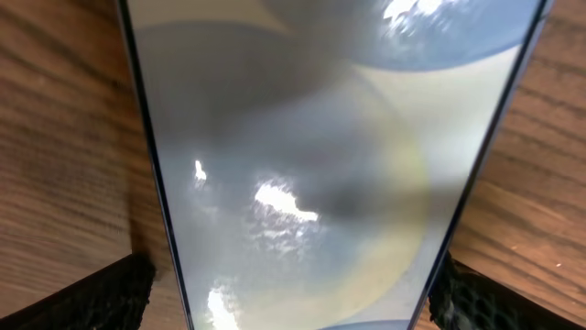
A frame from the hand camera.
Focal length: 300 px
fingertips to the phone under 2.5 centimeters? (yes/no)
no
